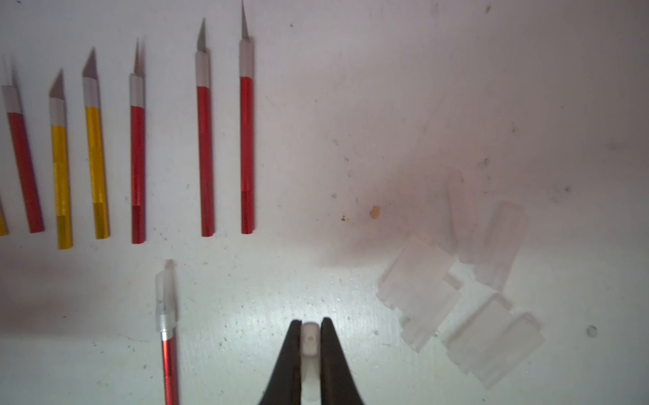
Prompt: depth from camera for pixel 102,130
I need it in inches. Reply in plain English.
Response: The camera sees pixel 102,130 at a depth of 7.1in.

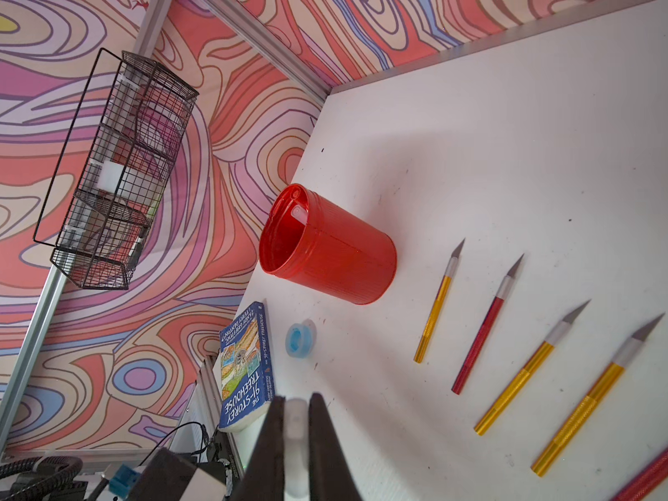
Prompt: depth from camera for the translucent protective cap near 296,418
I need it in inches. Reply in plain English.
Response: The camera sees the translucent protective cap near 296,418 at a depth of 3.2in.

